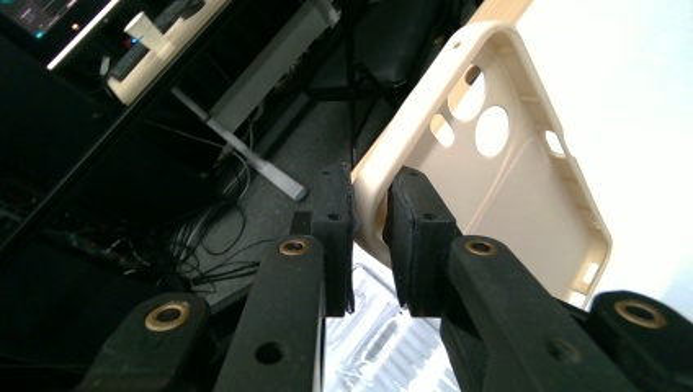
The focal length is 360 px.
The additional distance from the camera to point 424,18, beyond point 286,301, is 91.0 cm.
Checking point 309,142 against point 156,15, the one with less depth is point 156,15.
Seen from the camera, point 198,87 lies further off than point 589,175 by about 118.0 cm.
